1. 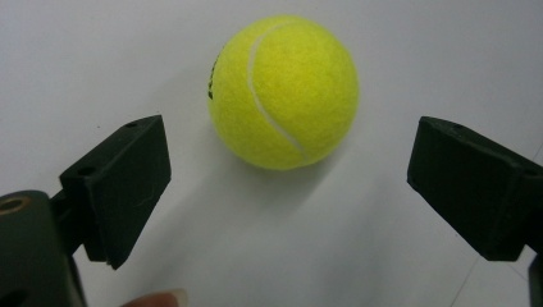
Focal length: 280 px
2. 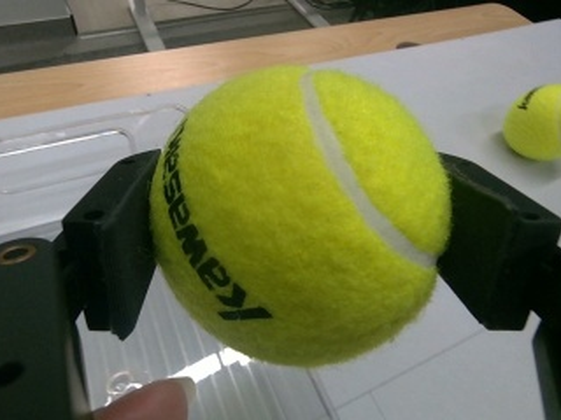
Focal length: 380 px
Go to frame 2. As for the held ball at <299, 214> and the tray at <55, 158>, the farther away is the tray.
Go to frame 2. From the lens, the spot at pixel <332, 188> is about 7.0 centimeters away.
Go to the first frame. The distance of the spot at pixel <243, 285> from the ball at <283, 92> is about 8.9 centimeters.
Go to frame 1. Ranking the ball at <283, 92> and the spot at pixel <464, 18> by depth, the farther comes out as the spot at pixel <464, 18>.
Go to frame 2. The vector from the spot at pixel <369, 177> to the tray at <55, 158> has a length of 28.8 centimeters.
